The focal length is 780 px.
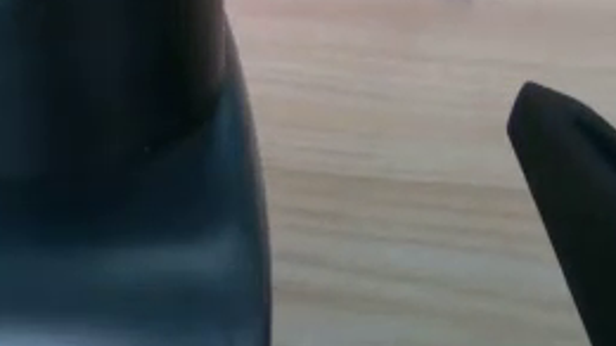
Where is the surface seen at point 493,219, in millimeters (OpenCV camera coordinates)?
(49, 12, 225)

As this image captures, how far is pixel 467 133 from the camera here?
0.253 metres

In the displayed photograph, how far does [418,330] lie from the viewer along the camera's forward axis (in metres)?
0.194

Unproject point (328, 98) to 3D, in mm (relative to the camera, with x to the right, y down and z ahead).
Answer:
(6, -25, 264)

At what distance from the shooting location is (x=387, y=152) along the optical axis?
0.244m

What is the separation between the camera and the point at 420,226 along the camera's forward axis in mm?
221

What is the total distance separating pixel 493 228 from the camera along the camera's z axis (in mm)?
223

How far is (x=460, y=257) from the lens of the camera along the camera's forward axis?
0.213 meters

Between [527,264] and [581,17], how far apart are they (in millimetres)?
139

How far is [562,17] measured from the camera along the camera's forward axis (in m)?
0.315

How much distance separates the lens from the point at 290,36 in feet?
0.972

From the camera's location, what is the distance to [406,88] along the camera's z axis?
0.272 meters

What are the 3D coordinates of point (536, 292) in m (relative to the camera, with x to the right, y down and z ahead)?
(0.055, 0.029, 0.206)
